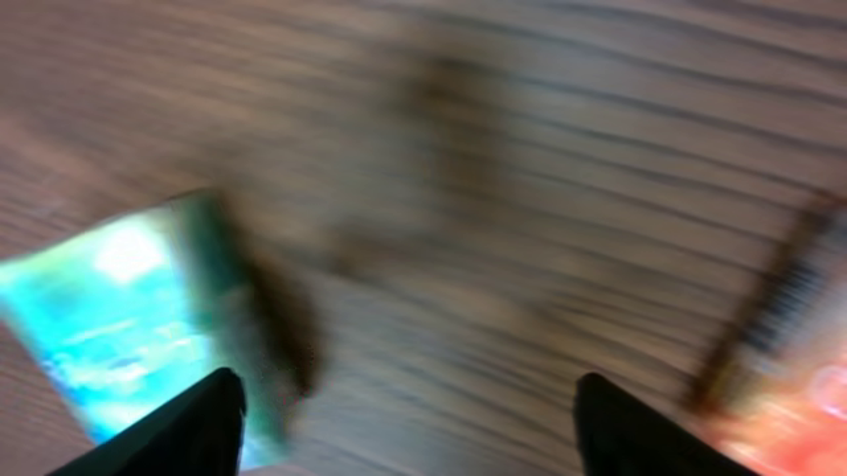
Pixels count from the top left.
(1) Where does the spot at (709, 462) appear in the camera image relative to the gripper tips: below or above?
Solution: below
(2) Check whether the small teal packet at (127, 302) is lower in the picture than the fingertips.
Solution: no
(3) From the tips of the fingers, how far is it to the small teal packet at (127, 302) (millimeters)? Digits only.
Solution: 72
